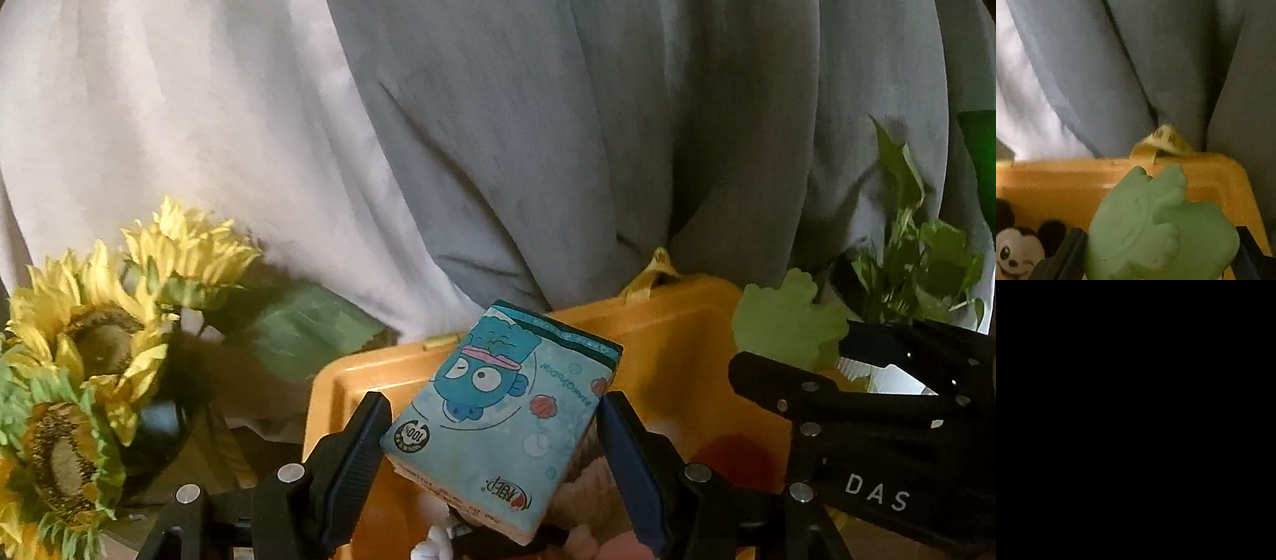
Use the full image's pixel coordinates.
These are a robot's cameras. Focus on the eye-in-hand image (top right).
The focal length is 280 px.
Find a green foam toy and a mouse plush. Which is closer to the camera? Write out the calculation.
Green foam toy: at (1161, 242), depth ≈ 8.8 cm
Mouse plush: at (1009, 254), depth ≈ 20.1 cm
Compare the depths: 8.8 < 20.1
Closer to the camera: green foam toy
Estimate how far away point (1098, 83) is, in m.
0.22
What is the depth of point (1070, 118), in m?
0.33
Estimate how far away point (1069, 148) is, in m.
0.34
